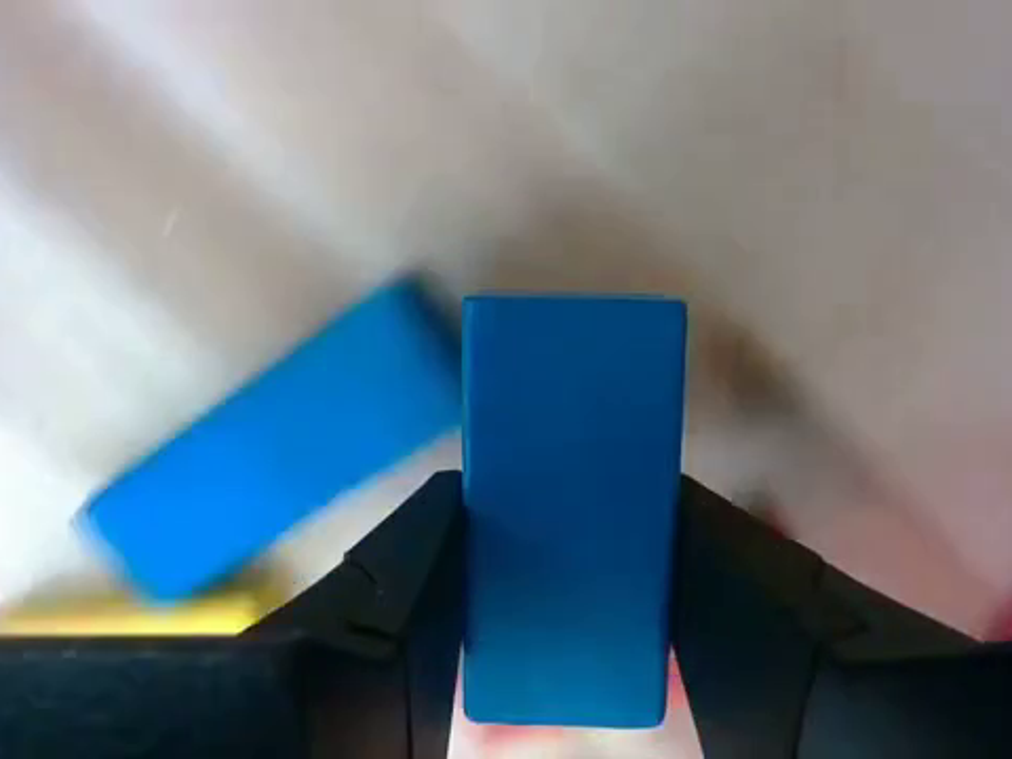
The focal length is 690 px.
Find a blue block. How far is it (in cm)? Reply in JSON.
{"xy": [572, 359], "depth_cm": 8.5}
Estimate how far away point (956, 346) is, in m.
0.12
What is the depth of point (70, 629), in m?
0.16
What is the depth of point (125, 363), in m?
0.15
